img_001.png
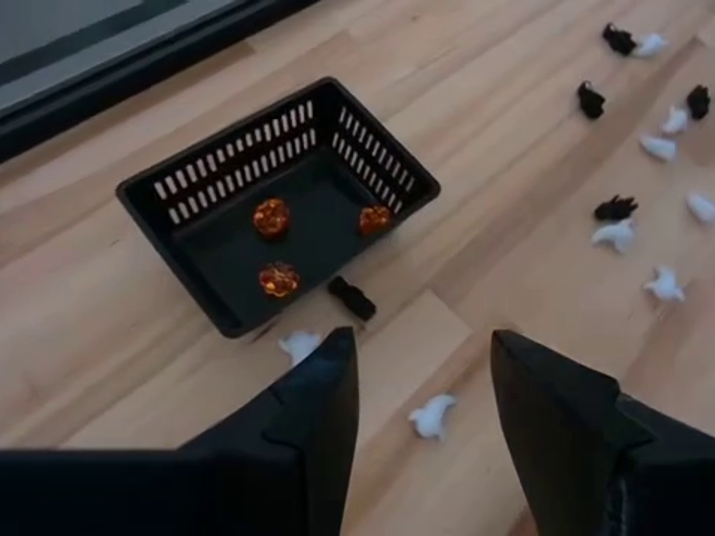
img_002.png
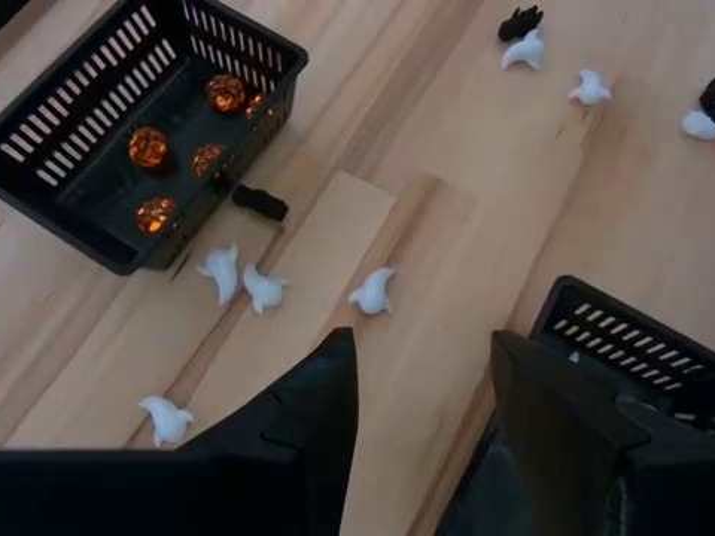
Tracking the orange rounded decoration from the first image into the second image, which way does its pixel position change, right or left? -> Left
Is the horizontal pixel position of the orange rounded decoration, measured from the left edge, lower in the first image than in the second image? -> No
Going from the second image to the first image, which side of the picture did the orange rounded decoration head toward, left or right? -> Right
